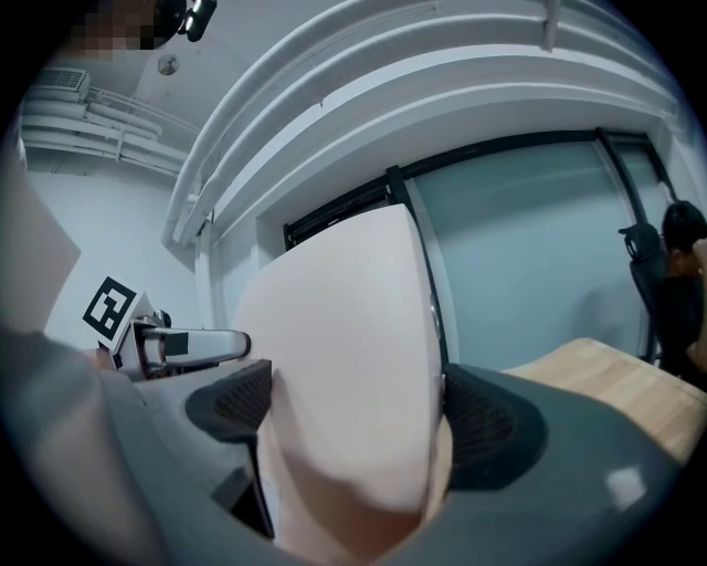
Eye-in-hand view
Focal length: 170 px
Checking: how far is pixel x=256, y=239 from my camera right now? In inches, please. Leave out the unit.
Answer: 41.0
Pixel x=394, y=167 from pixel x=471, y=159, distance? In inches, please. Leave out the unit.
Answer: 18.8
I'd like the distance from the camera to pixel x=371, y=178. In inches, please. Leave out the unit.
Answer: 37.5
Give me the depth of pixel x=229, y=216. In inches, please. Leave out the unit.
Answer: 47.6
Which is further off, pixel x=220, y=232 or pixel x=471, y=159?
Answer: pixel x=220, y=232
